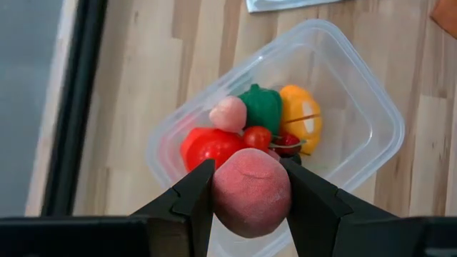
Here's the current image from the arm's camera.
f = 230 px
Which way should the tupperware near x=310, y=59 be pushed to move it toward the middle of the photo, left or right?
Answer:
left
If the tupperware were pushed to the right in the image, would it end up nearer the photo's centre?
Answer:
no
If the photo were rotated 90 degrees clockwise, which would be further right: the round pink toy fruit near x=251, y=183 or the tupperware?
Answer:
the tupperware
